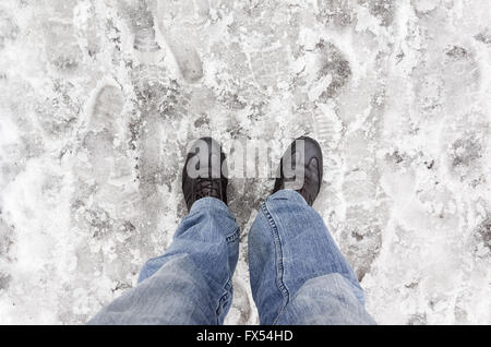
Along the viewing direction, how far away is the black leather shoe at (204, 172)?
[A] 41.6 inches
[B] 72.3 inches
-> A
Quick sanity check: the surface at (299, 210) more than 65 inches out from the camera?
[A] Yes
[B] No
-> B
Let me check the distance from the black leather shoe at (204, 172) to the surface at (299, 210).
[A] 10.0 inches
[B] 16.8 inches
-> A
